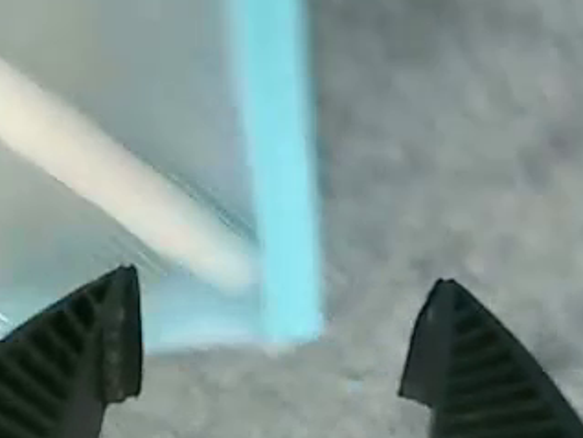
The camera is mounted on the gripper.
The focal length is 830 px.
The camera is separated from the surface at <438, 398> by 10.7 cm.
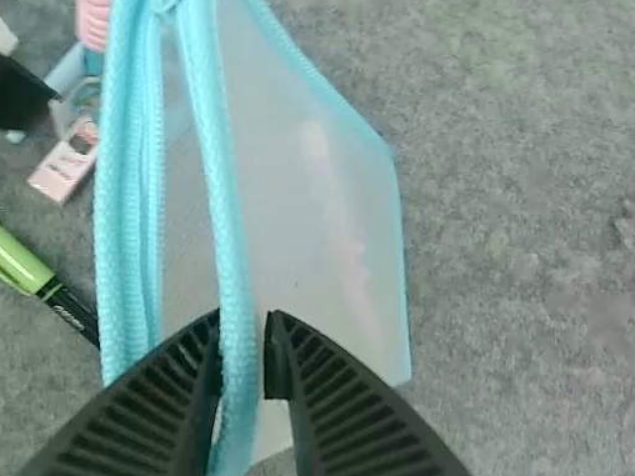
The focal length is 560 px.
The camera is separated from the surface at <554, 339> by 34.1 cm.
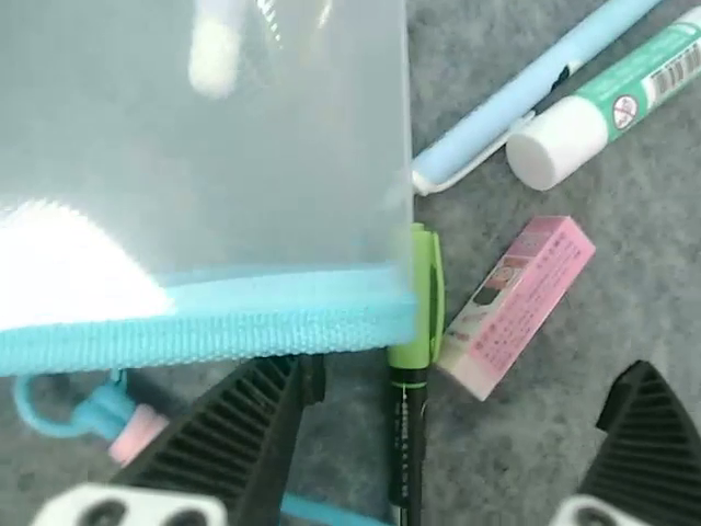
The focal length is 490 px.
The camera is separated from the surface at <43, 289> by 11.4 cm.
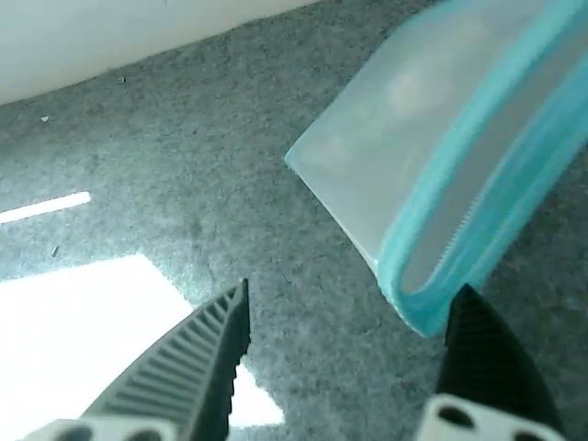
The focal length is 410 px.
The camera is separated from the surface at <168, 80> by 39.3 cm.
